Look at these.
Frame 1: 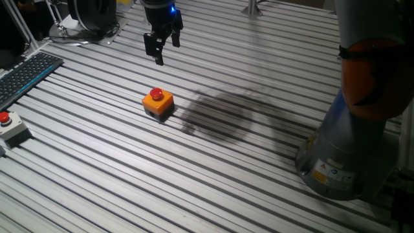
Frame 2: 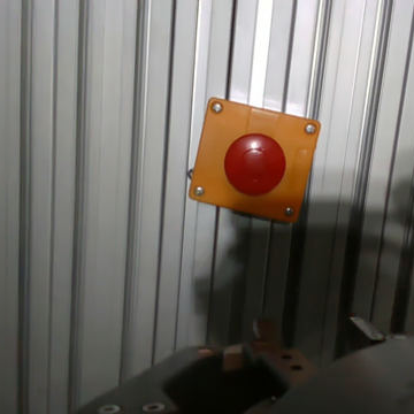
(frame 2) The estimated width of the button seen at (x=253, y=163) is 3.9 centimetres.
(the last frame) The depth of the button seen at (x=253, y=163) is 33.4 centimetres.
